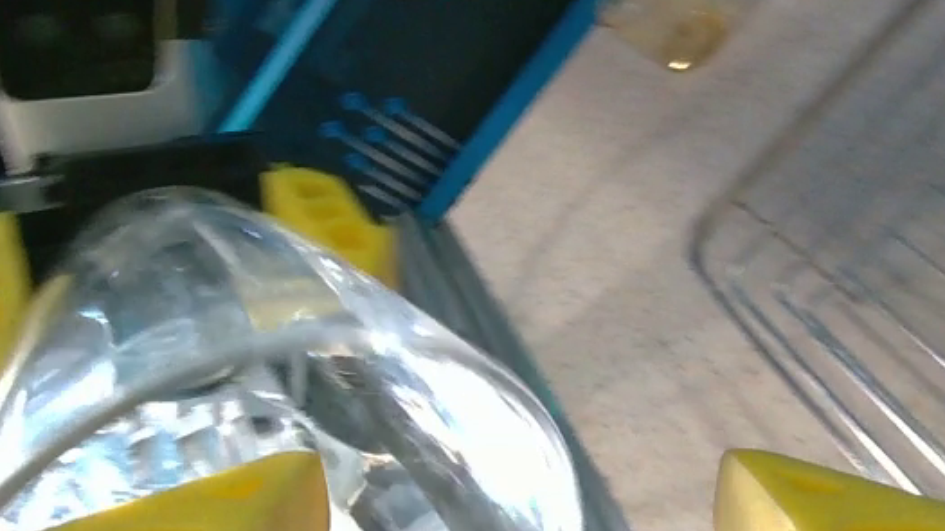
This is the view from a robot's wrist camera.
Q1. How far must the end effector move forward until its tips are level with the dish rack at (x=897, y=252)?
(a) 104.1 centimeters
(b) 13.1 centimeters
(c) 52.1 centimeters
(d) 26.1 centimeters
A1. d

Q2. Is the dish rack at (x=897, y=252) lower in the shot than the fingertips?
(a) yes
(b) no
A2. b

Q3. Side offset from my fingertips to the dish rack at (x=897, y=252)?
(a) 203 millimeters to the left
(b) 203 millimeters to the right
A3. b

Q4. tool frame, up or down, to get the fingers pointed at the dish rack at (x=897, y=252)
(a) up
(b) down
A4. b

